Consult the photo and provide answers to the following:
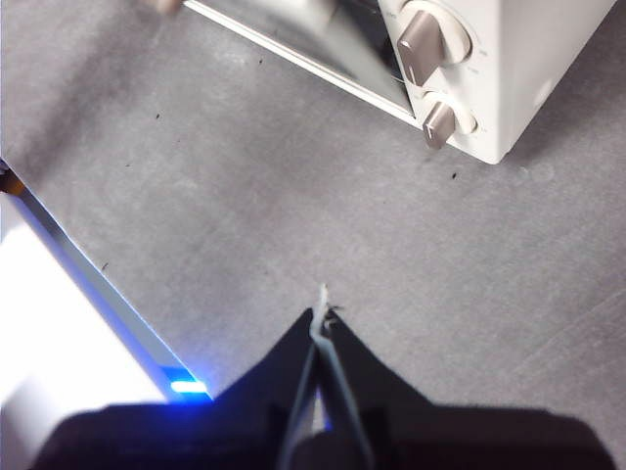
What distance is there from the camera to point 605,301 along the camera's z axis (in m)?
0.285

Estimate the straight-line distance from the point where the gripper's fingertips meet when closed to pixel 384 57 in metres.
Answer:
0.188

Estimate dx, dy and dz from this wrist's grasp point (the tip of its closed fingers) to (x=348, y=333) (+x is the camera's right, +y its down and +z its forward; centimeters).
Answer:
(0.7, -0.1, -2.2)

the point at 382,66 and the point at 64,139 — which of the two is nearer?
the point at 382,66

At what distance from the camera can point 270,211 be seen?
1.264 ft

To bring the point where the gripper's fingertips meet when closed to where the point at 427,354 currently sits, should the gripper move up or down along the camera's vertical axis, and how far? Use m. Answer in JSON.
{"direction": "down", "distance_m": 0.061}

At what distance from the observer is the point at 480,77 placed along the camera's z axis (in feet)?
0.686

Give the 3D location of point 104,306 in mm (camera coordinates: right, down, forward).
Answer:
(-212, 72, 434)

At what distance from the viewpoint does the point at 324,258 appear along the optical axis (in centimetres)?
35.8

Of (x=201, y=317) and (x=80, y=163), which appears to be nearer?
(x=201, y=317)

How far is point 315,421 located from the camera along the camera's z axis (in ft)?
0.910

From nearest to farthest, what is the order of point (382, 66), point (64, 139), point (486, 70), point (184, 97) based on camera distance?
point (486, 70) → point (382, 66) → point (184, 97) → point (64, 139)

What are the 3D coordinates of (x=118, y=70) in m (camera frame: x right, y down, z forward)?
(-0.225, -0.182, 0.493)

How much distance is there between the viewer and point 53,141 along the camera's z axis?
0.502m

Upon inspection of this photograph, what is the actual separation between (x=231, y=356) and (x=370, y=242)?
0.149 m

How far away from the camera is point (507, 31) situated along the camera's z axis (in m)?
0.177

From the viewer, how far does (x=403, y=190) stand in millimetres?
349

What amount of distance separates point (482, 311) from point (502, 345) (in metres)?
0.025

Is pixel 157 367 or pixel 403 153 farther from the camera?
pixel 157 367

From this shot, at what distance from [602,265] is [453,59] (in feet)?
0.594

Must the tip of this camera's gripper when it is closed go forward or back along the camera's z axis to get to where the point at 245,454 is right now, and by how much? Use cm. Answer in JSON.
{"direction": "back", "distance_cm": 8.1}

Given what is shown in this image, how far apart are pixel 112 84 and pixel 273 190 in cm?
24.8

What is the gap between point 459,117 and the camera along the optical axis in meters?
0.260

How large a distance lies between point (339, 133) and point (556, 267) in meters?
0.197

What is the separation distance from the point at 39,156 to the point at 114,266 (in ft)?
0.611

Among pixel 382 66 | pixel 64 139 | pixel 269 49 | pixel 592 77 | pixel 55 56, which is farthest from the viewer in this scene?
pixel 55 56

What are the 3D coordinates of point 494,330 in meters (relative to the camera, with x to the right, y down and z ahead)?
(0.119, 0.067, 0.304)
